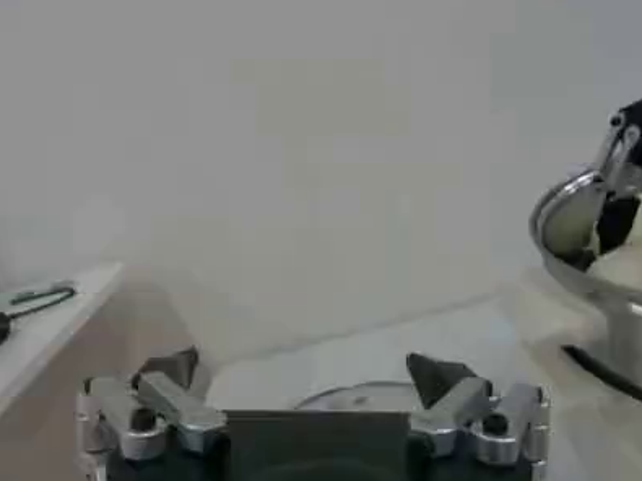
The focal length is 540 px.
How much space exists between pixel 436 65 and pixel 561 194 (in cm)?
27.3

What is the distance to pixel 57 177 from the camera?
2.425 ft

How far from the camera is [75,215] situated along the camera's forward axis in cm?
75.6

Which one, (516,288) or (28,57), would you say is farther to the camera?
(28,57)

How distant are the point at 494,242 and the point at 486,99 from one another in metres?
0.189

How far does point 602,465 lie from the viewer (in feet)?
1.373

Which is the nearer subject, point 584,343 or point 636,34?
point 584,343

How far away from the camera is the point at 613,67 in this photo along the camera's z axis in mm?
646

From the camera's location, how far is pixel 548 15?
63.0 centimetres

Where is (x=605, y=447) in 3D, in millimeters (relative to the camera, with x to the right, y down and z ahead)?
(201, 147, 400)

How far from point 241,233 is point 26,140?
0.332 m

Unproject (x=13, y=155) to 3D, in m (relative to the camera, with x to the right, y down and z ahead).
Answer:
(-0.441, -0.122, 0.731)

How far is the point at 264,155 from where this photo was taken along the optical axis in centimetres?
71.3

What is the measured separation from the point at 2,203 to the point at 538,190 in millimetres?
751

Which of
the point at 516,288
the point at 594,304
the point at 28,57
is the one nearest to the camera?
the point at 594,304

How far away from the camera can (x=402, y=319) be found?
0.778m

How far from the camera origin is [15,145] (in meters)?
0.727

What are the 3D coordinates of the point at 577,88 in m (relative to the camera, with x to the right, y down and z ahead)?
(0.304, -0.181, 0.657)

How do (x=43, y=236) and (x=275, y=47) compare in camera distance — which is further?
(x=43, y=236)

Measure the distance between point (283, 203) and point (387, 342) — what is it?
0.770 feet

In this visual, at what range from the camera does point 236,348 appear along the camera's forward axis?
814mm

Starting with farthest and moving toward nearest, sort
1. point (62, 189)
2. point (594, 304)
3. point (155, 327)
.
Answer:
point (155, 327), point (62, 189), point (594, 304)

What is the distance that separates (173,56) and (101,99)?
0.119m
